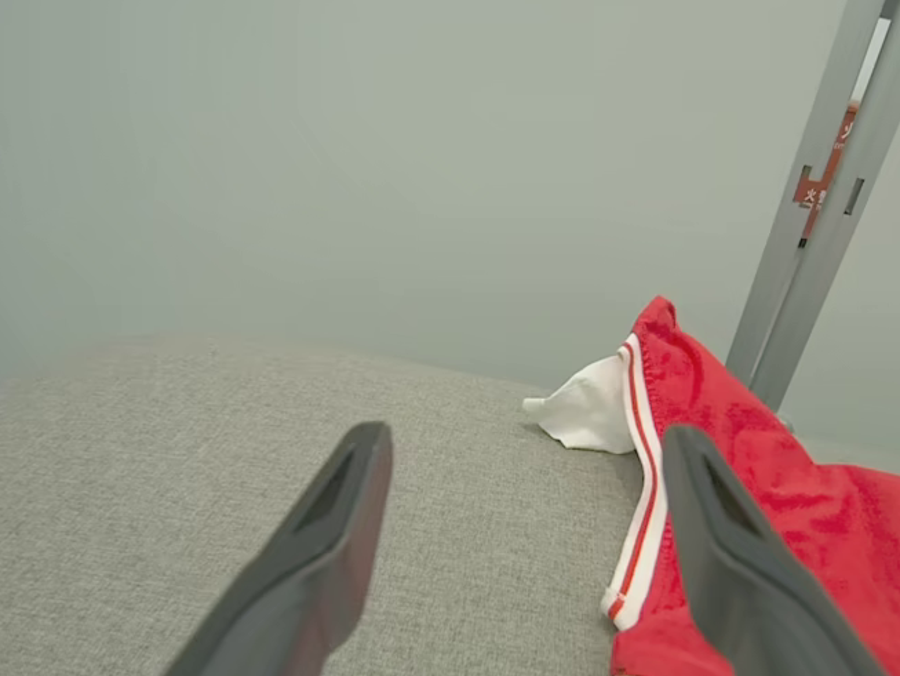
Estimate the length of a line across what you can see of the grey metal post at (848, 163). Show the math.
Physical size ≈ 7.8 cm
Edge pixels: (801, 145), (877, 174)
Apparent size = √((877 - 801)² + (174 - 145)²) = 81 px
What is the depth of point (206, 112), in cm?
67.2
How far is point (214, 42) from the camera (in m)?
0.638
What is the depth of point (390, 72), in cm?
63.4
